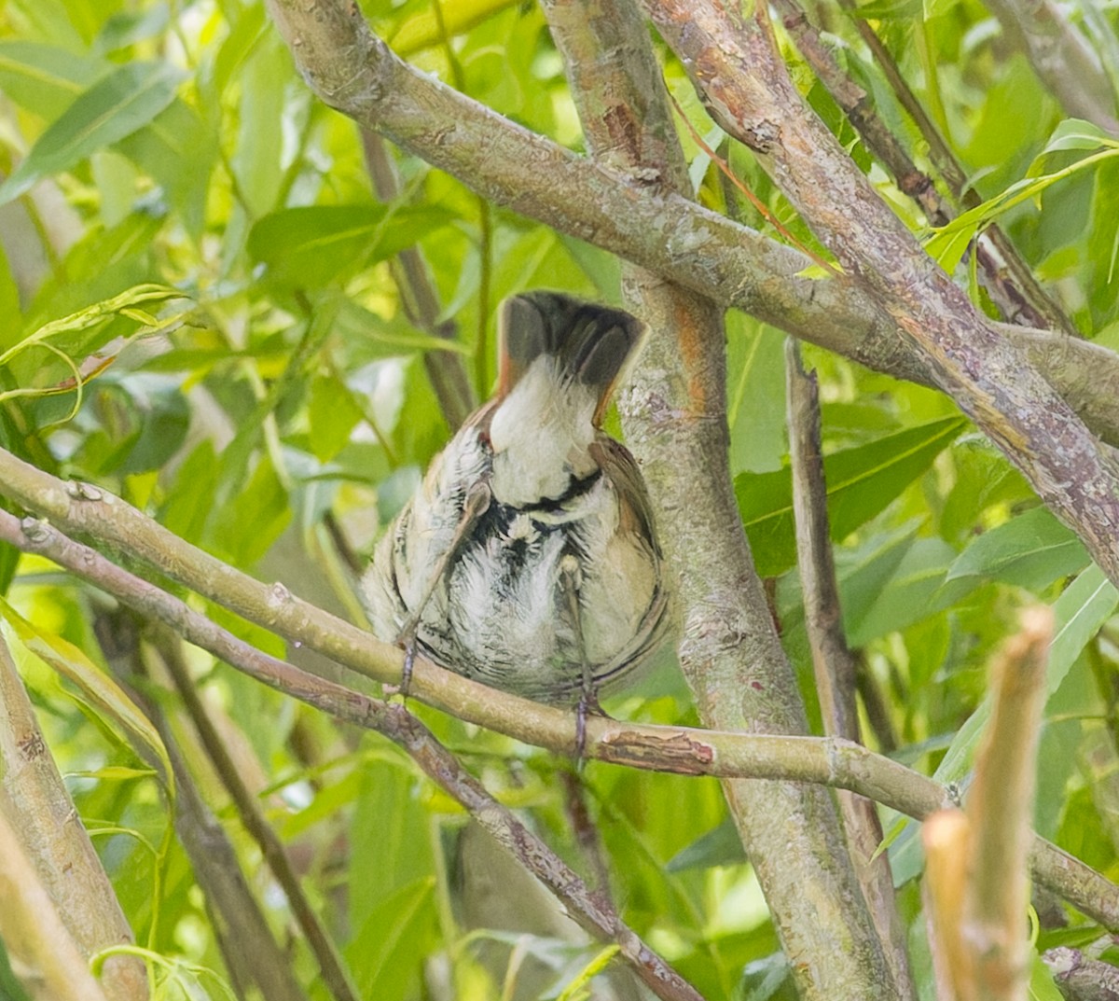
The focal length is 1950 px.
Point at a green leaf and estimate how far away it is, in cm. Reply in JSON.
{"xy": [846, 488], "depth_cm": 48.7}
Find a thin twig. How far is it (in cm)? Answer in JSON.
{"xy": [838, 658], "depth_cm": 43.1}
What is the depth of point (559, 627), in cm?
48.5
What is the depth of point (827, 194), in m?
0.332
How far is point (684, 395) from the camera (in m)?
0.421
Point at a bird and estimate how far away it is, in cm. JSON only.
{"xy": [533, 521], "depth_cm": 47.5}
